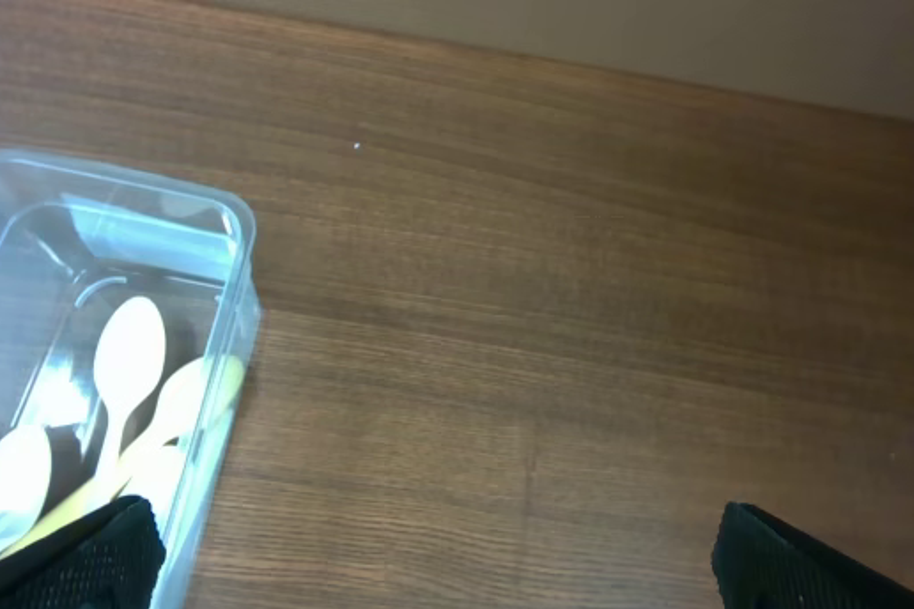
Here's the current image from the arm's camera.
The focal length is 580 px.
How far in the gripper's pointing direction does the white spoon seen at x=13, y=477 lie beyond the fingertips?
15.4 centimetres

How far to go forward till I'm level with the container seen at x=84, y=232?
22.8 centimetres

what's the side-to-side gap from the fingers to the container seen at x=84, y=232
left 19.3 centimetres

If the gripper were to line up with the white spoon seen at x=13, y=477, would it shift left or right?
left

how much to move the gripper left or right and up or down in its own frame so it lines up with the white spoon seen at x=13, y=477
left 21.4 centimetres and down 12.2 centimetres

